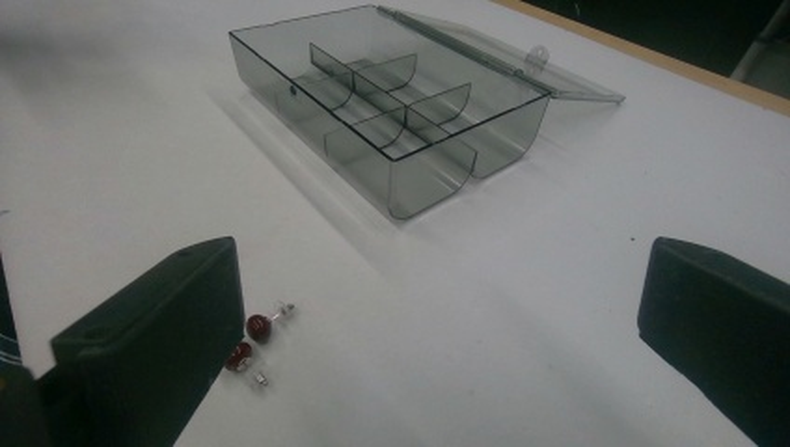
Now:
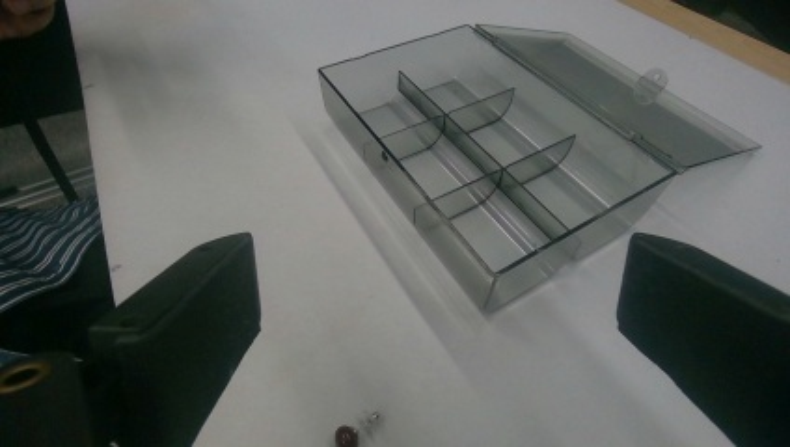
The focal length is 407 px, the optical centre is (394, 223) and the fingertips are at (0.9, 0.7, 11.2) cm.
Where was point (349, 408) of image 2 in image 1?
[262, 303]
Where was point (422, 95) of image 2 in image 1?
[331, 60]
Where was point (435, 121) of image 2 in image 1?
[344, 81]
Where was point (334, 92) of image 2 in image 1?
[244, 46]
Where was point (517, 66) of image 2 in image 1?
[416, 34]
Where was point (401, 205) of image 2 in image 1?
[315, 149]
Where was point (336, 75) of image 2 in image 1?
[248, 37]
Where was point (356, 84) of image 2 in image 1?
[269, 52]
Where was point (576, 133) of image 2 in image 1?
[471, 81]
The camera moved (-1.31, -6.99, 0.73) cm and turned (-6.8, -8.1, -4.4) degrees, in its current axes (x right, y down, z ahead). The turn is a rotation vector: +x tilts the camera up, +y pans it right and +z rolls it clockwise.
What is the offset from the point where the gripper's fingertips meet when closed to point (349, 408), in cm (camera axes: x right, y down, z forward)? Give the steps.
Match in image 1: (262, 303)
Lens distortion: small
With the camera's turn undone = (262, 303) rotated by (6.8, 8.1, 4.4) degrees = (321, 244)
Parallax in y = 244 - 408 = -164 px
Pixels from centre = 244 - 223 = 21 px
Depth = (focal length * move down - pixels from centre * move ahead) / parallax = (407 * (-6.99) - 21 * 0.73) / (-164) = (-2844.93 - 15.33) / (-164) = -2860.26 / (-164) = 17.4 cm
Right of the camera = (x - centre x) * depth / focal length = (349 - 394) * 17.4 / 407 = -1.9 cm
Down from the camera = (y - centre y) * depth / focal length = (408 - 223) * 17.4 / 407 = 7.9 cm
From the fingertips = (right, down, depth) - fingertips = (-1.9, 7.9, 17.4) - (0.9, 0.7, 11.2) = (-2.8, 7.2, 6.2) cm
Between the fingers? no
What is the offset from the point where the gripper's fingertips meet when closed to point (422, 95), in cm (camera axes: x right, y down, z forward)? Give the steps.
Match in image 1: (331, 60)
Lens distortion: small
With the camera's turn undone = (331, 60) rotated by (6.8, 8.1, 4.4) degrees = (402, 0)
Parallax in y = 0 - 95 = -95 px
Pixels from centre = 0 - 223 = -223 px
Depth = (focal length * move down - pixels from centre * move ahead) / parallax = (407 * (-6.99) - (-223) * 0.73) / (-95) = (-2844.93 - (-162.79)) / (-95) = -2682.14 / (-95) = 28.2 cm
Right of the camera = (x - centre x) * depth / focal length = (422 - 394) * 28.2 / 407 = 1.9 cm
Down from the camera = (y - centre y) * depth / focal length = (95 - 223) * 28.2 / 407 = -8.9 cm
From the fingertips = (right, down, depth) - fingertips = (1.9, -8.9, 28.2) - (0.9, 0.7, 11.2) = (1.0, -9.6, 17.0) cm
Between the fingers? no
